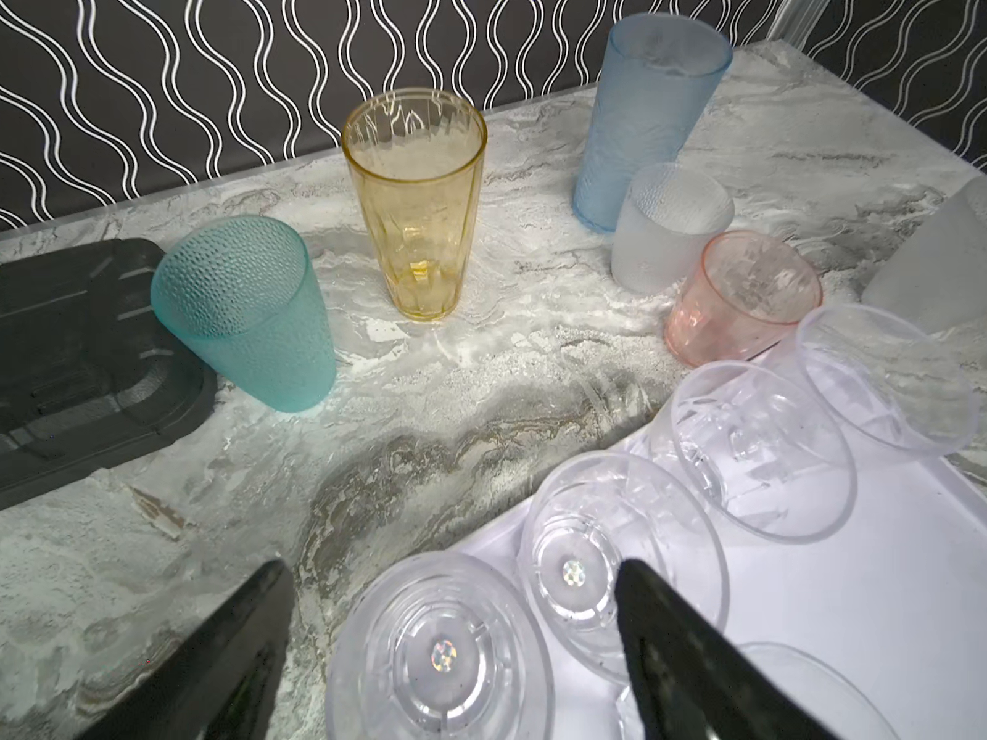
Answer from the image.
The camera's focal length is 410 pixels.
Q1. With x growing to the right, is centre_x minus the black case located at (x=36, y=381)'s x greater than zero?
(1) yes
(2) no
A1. 1

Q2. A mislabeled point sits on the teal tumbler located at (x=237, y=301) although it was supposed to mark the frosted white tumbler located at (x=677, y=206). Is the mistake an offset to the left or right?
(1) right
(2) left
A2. 2

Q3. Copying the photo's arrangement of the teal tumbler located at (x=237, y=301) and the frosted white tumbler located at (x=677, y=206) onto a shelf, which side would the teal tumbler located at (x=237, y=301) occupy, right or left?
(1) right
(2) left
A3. 2

